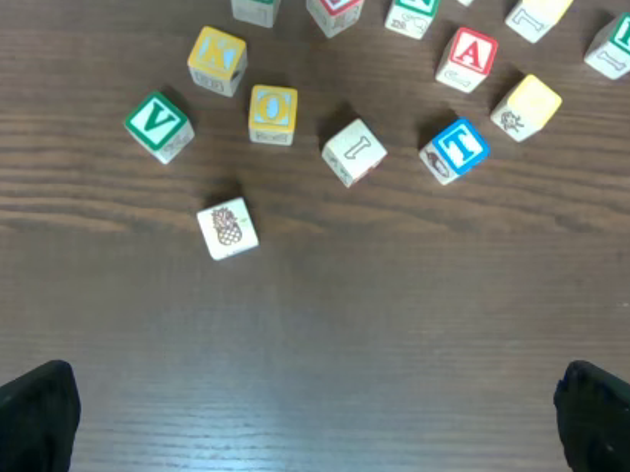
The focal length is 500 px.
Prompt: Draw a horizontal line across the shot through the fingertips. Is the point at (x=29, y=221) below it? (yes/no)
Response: No

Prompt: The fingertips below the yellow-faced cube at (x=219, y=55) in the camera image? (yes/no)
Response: Yes

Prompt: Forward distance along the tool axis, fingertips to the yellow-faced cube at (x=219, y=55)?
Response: About 26.9 centimeters

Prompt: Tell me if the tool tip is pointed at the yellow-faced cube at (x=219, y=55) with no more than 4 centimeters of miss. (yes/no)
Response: No

